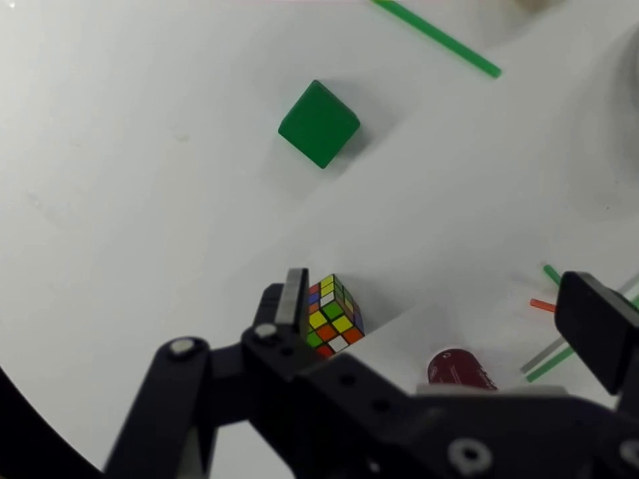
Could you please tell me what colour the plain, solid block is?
Green
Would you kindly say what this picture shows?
It shows a robot gripper's view of a pale tabletop with a few small objects scattered on it, including a puzzle cube.
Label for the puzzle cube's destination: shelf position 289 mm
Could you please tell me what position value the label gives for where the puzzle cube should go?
289 mm
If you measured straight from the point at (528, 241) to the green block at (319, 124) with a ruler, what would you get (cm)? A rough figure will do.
25 cm
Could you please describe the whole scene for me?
A white surface is seen from above, with a plain block, a puzzle cube, a dark red rounded object and some thin sticks or straws on it. Black gripper parts cover much of the lower edge of the view.
